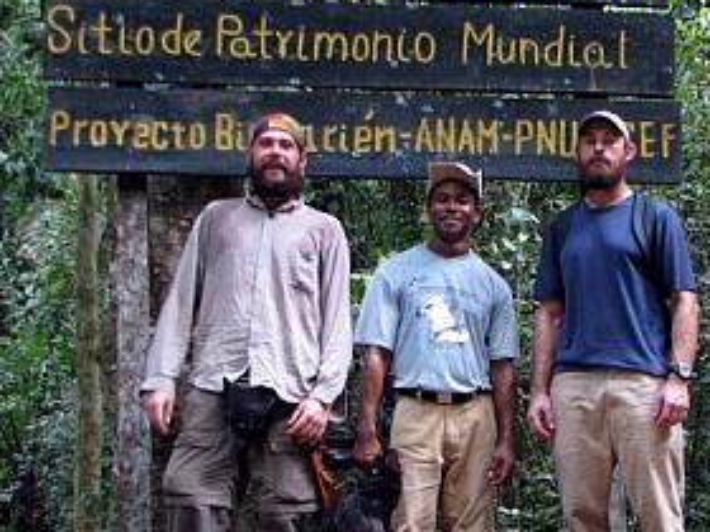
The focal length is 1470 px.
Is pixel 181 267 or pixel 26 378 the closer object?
pixel 181 267

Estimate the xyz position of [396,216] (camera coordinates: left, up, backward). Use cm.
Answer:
(-28, 33, -979)

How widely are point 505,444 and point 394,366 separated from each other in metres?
0.52

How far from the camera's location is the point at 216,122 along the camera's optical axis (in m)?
5.80

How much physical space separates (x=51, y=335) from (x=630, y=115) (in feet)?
27.1

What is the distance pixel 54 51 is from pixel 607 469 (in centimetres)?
268

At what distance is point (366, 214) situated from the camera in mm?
9942

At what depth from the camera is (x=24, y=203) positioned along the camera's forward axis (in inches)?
610

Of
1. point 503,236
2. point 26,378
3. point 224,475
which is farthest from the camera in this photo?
point 26,378

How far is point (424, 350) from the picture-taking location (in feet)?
18.3

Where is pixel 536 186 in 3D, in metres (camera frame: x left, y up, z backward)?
(-1.22, 0.54, -9.80)

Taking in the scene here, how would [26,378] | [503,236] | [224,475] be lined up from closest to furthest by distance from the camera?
[224,475]
[503,236]
[26,378]

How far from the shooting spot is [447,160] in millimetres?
5841

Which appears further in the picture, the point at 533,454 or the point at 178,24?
the point at 533,454

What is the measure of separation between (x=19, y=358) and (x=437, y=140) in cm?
875

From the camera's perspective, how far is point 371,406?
5658mm

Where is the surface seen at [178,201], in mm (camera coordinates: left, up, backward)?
(784, 291, -6653)

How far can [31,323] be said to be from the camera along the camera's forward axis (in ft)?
44.6

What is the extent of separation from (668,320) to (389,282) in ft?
3.57

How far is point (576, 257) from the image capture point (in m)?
5.59

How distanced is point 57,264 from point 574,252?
782 centimetres

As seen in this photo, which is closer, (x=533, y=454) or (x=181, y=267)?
(x=181, y=267)

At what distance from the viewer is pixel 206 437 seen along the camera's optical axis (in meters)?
5.45
